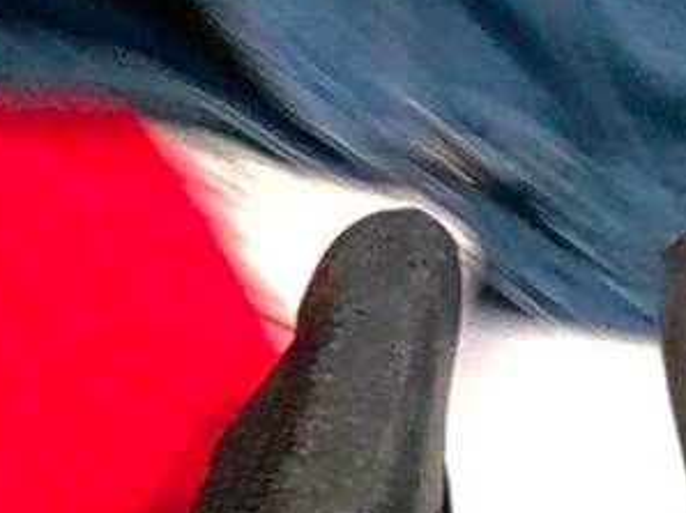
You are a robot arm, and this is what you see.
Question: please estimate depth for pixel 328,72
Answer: 0.210 meters.

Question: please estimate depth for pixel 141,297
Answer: 0.128 meters.

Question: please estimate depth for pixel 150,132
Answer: 0.154 meters.

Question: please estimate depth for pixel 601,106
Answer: 0.227 meters.

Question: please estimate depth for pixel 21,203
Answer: 0.140 meters.

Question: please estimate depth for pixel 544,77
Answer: 0.233 meters.

